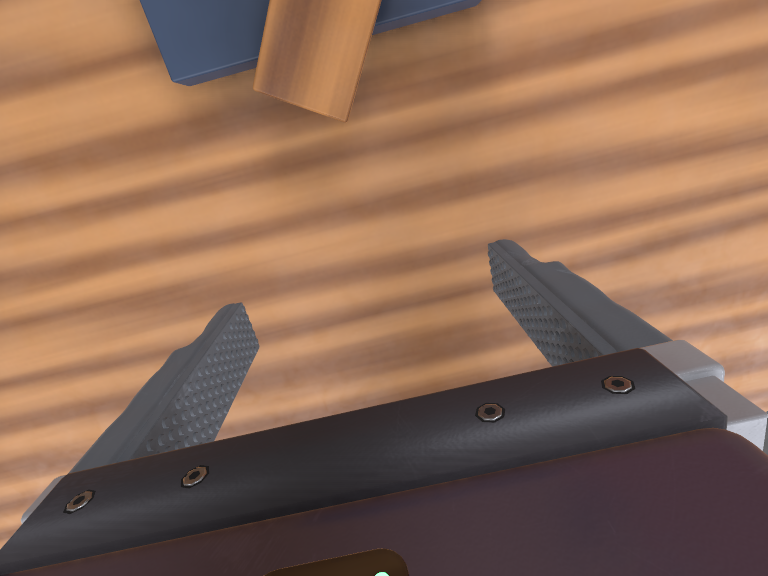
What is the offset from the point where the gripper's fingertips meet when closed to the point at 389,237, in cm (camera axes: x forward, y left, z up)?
(18.5, -1.2, 5.0)

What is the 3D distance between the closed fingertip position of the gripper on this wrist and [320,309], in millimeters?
214

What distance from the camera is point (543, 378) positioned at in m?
0.071

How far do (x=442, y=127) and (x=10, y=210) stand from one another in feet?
1.204

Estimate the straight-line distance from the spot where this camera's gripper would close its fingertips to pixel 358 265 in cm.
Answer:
19.5

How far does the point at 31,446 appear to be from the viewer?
428mm

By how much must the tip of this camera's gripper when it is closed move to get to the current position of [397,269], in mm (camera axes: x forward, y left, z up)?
(196, -19, 21)

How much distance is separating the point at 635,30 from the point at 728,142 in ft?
0.434

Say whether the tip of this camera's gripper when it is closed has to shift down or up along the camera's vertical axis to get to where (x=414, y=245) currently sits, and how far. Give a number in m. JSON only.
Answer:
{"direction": "up", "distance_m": 0.043}

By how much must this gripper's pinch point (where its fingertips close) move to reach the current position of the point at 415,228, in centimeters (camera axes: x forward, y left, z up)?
(18.3, -3.5, 5.7)

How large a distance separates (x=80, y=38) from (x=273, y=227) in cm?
19.1

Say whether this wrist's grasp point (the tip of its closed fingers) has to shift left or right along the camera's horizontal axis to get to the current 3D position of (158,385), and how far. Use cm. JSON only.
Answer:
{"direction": "left", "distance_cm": 6.2}

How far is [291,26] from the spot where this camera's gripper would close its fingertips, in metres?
0.172

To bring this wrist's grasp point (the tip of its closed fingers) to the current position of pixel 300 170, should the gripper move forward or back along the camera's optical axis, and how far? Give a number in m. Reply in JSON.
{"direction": "forward", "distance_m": 0.160}

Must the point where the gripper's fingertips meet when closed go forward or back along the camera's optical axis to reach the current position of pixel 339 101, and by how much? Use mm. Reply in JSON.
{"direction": "forward", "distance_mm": 70}

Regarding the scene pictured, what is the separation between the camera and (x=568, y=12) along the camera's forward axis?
12.40 inches

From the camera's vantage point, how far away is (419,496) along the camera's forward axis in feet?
0.179

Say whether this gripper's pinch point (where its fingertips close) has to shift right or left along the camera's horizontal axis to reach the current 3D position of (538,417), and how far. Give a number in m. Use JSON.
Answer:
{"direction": "right", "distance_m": 0.030}

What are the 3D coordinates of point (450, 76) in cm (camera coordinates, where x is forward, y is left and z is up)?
(32.6, -5.3, 16.8)

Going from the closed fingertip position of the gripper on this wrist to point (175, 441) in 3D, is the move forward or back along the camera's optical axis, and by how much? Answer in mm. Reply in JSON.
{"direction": "back", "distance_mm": 71}
